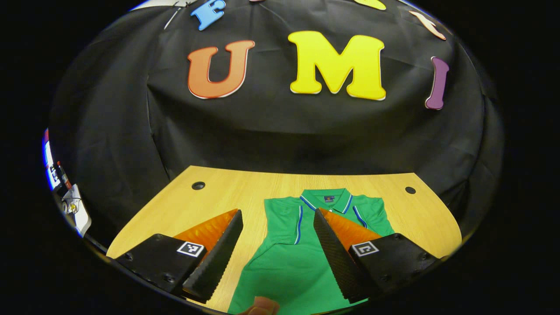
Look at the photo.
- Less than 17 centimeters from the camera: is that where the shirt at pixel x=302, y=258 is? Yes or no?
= no
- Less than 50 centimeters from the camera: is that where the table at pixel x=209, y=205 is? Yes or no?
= yes
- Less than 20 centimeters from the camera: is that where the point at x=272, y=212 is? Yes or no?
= no
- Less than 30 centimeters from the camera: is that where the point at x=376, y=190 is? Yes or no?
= no
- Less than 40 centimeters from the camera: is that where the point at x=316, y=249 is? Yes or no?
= yes
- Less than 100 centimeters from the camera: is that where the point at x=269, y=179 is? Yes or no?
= yes
